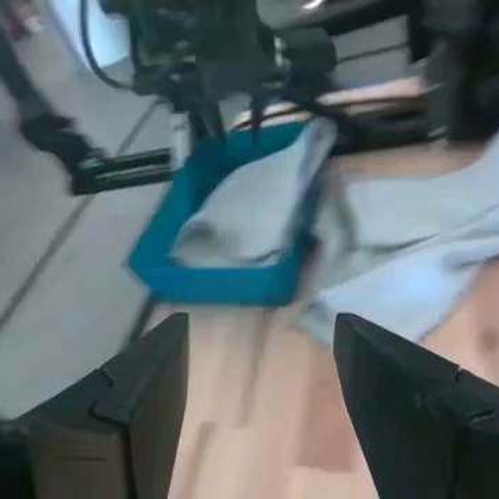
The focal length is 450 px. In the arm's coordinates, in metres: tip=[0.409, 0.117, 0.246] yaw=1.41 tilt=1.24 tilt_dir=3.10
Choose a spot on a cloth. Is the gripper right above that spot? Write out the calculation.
Cloth: at (413, 230)
Where the gripper would land: below the picture
Gap right in the picture ≈ 0.112 m
Gap up in the picture ≈ 0.277 m
Picture right, in the arm's axes = (cos(yaw), sin(yaw)) = (cos(1.41), sin(1.41)) = (0.160, 0.987)
Picture up, in the arm's axes = (-sin(yaw), cos(yaw)) = (-0.987, 0.160)
Move = gap right × picture right + gap up × picture up = 0.112 × (0.160, 0.987) + 0.277 × (-0.987, 0.160) = (-0.255, 0.155) m
Target = tip + move = (0.409, 0.117) + (-0.255, 0.155) = (0.154, 0.272) m
Length of the move = √((-0.255)² + 0.155²) = 0.298 m
Lined up (within 0.02 m)? 0.298 ≥ 0.02, so no
